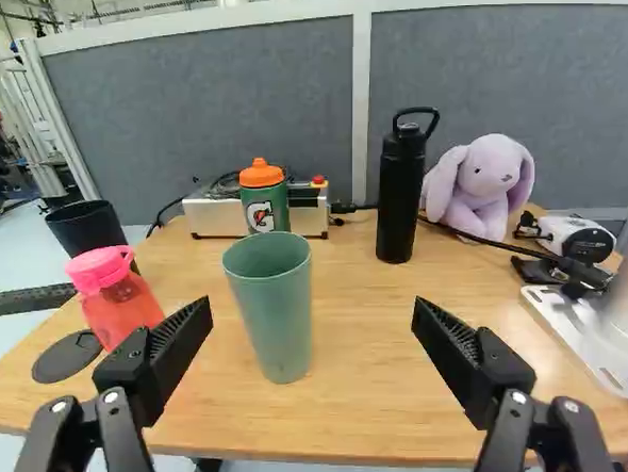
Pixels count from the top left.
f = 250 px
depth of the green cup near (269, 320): 23.7 cm
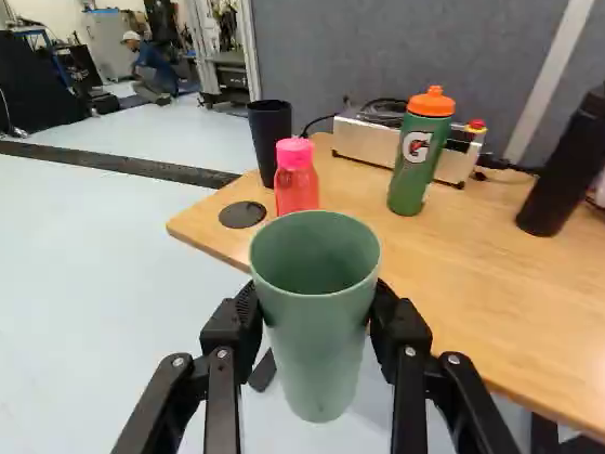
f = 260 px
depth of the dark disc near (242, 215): 50.9 cm
